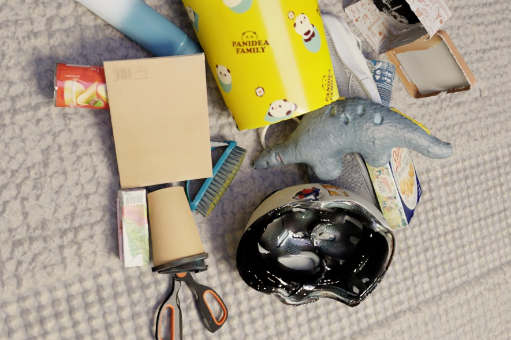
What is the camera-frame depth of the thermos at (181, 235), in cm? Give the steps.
Edges: (176, 186), (176, 273)
True size across the line of sight ≈ 14.3 cm
Apparent size = 273 - 186 = 87 px
Focal length ≈ 530 px
Distance = focal length * true size / apparent size = 530 * 14.3 / 87 = 87.1 cm
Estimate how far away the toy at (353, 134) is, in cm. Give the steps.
Edges: (253, 166), (429, 134)
True size across the line of sight ≈ 31.3 cm
Apparent size = sqrt((429 - 253)^2 + (166 - 134)^2) = 179 px
Distance = focal length * true size / apparent size = 530 * 31.3 / 179 = 92.7 cm
